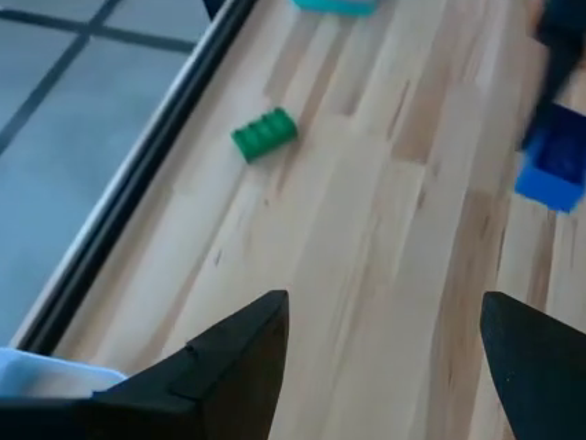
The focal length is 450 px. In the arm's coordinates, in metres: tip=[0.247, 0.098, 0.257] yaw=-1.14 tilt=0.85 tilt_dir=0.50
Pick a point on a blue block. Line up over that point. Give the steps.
Blue block: pixel (561, 150)
Where the gripper would land: (395, 426)
Offset right in the picture ≈ 0.098 m
Offset up in the picture ≈ 0.122 m
Picture right, in the arm's axes = (cos(yaw), sin(yaw)) = (cos(-1.14), sin(-1.14)) = (0.418, -0.909)
Picture up, in the arm's axes = (-sin(yaw), cos(yaw)) = (0.909, 0.418)
Move = offset right × picture right + offset up × picture up = 0.098 × (0.418, -0.909) + 0.122 × (0.909, 0.418) = (0.152, -0.038) m
New position = tip + move = (0.247, 0.098) + (0.152, -0.038) = (0.399, 0.060) m
Distance to move = √(0.152² + (-0.038)²) = 0.157 m
Lined up to begin with (within 0.02 m)? 0.157 ≥ 0.02, so no
